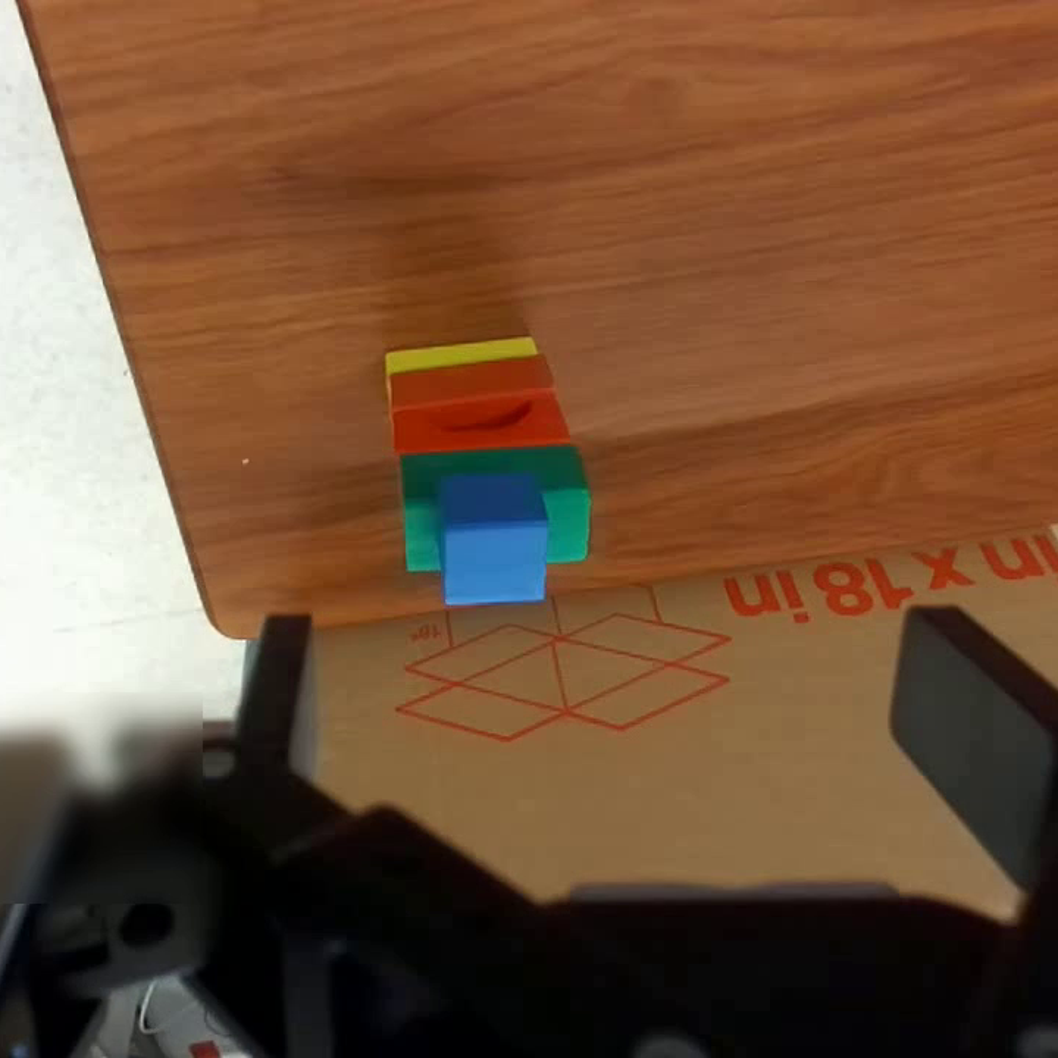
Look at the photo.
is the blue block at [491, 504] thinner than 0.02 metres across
nope
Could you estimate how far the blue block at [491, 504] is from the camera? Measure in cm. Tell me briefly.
The distance from the camera to the blue block at [491, 504] is 32.4 centimetres.
